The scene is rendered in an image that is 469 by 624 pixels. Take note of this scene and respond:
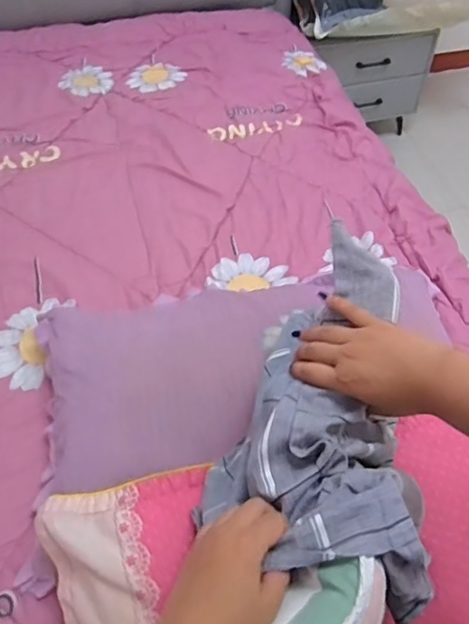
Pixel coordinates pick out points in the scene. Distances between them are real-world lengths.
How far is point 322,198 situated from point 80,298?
0.535 metres

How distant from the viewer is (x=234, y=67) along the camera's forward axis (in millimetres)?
1452

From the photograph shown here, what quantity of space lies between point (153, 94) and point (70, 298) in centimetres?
63.3

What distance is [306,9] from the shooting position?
1567mm

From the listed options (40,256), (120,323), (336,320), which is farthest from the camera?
(40,256)

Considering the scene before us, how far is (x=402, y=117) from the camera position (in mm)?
1972

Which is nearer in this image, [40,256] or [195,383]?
[195,383]

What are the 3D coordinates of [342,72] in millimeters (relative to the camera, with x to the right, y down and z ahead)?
(348, -779, 1739)

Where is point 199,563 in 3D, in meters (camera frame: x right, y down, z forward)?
(-0.024, 0.177, 0.420)

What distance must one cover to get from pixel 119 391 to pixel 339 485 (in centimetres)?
41.3

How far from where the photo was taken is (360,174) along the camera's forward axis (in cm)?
121.9

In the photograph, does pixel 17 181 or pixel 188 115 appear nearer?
pixel 17 181

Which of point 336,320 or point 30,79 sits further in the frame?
point 30,79

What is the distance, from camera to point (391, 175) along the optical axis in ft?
3.947

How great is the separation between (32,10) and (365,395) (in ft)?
4.994

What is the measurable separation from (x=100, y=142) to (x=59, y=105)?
6.50 inches

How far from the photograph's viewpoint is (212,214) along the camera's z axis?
1160mm

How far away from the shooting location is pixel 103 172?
4.027 feet

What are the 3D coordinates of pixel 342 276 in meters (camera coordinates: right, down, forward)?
(0.102, -0.034, 0.518)

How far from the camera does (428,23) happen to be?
1642mm

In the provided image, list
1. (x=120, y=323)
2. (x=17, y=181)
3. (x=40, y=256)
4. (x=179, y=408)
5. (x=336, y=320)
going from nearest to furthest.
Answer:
(x=336, y=320) < (x=179, y=408) < (x=120, y=323) < (x=40, y=256) < (x=17, y=181)

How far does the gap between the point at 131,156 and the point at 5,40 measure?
0.598 m

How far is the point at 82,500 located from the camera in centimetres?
72.4
